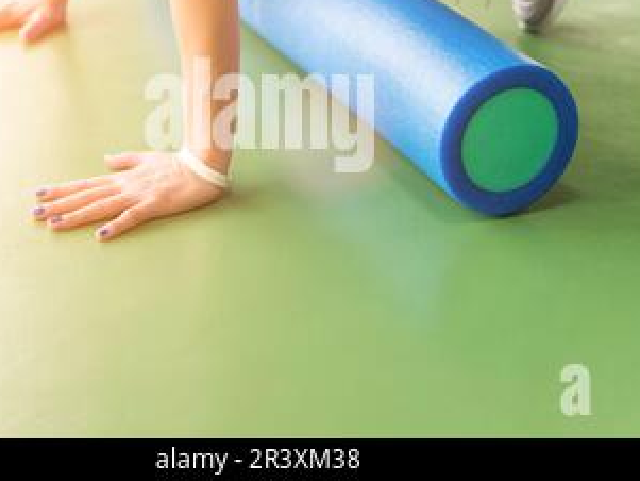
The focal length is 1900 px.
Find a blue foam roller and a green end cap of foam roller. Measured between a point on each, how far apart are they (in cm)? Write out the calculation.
Blue foam roller: at (419, 75), depth ≈ 188.3 cm
Green end cap of foam roller: at (509, 139), depth ≈ 185.2 cm
Gap in the image plane ≈ 10.5 cm
Depth gap = 188.3 - 185.2 = 3.1 cm
Straight-line distance = sqrt(gap in the image plane^2 + depth gap^2) = sqrt(10.5^2 + 3.1^2) = 10.9 cm
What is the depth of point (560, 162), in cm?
187.7
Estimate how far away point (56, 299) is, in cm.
175.6
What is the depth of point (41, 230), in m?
1.86
